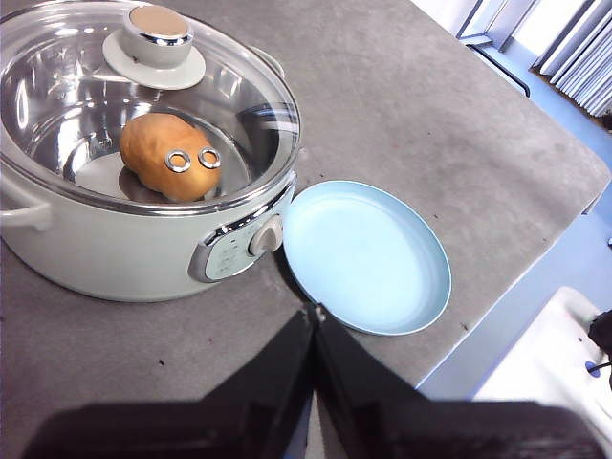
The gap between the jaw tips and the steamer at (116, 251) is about 8.3 inches.
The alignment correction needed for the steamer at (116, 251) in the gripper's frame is 5.2 inches to the left and 1.8 inches down.
